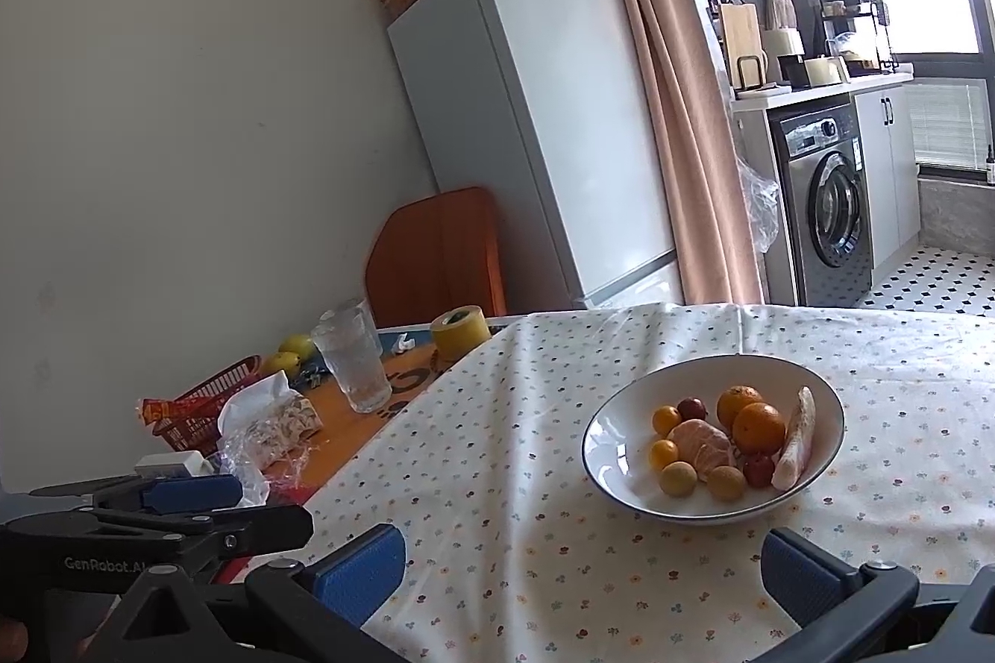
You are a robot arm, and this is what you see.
Q: Tell me the width of the white bowl in the real world. Reply in plain English.
A: Around 8.0 in, I'd say.
Q: How far from the camera would you say the white bowl is? Reply in plain English.
A: Roughly 18.6 in from the viewpoint.
Q: Guess how far the red basket is from the lens. Reply in plain English.
A: It's roughly 29.4 in from the lens.
Q: I'd like to know the distance between the white bowl at (x=620, y=437) and the red basket at (x=197, y=430). Reply in plain English.
A: Around 28.0 in, point to point.
